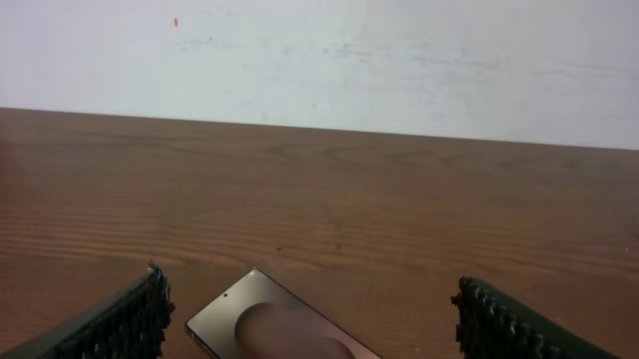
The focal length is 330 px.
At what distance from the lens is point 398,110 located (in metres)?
0.61

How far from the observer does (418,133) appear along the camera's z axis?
639 millimetres

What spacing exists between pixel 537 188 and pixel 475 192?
11.2 centimetres

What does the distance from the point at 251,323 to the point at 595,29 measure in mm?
712

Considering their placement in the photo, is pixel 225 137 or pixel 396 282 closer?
pixel 396 282

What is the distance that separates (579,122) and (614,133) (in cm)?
9.0

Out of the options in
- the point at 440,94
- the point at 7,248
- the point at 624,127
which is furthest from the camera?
the point at 624,127

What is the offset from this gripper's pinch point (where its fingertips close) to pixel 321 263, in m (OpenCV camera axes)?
(0.001, 0.051, 0.232)

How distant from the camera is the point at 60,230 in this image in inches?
13.05

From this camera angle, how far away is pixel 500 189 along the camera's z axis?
48.5 centimetres

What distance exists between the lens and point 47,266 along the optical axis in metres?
0.29

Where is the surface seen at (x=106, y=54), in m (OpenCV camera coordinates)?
(-0.363, -0.211, 0.539)

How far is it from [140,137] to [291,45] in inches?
11.45

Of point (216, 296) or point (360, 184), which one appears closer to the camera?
point (216, 296)

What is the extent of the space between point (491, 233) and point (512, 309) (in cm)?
36.1

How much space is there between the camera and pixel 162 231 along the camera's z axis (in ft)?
1.13

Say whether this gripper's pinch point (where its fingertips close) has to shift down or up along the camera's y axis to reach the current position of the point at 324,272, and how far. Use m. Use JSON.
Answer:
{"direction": "down", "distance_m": 0.057}

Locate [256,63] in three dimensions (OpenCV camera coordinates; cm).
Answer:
(-11.4, -20.1, 55.8)

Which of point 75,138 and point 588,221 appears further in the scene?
point 75,138

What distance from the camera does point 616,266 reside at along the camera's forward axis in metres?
0.36

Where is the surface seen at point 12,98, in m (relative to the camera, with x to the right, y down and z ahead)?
(-0.546, -0.144, 0.567)

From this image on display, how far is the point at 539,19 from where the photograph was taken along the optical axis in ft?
1.77

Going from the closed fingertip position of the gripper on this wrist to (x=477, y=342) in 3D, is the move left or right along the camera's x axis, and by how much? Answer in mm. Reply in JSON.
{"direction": "right", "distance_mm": 42}

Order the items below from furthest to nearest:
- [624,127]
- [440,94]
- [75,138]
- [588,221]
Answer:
[624,127] > [440,94] > [75,138] > [588,221]

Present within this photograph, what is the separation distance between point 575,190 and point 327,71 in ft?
1.46

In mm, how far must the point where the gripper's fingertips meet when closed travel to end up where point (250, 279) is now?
211

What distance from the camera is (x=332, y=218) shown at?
39.0 cm
